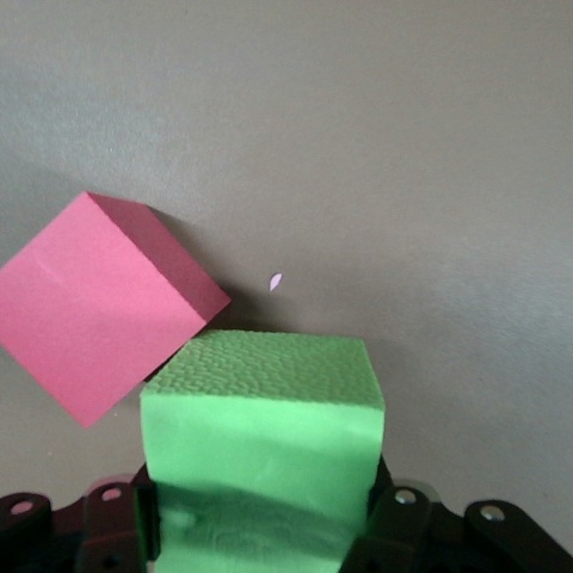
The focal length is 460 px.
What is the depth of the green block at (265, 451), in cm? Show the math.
Actual span ≈ 5.8 cm
Edge pixels: (146, 451), (380, 451)
Span in the image = 380 - 146 = 234 px
Depth = focal length · actual span / span in the image = 460 · 5.8 / 234 = 11.4 cm
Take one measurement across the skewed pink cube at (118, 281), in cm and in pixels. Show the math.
Actual span ≈ 7.6 cm
Edge pixels: (25, 368), (170, 234)
Span in the image = √((170 - 25)² + (368 - 234)²) = 197 px
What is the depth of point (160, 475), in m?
0.12
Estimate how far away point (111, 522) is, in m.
0.10
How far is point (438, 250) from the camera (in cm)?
21.6
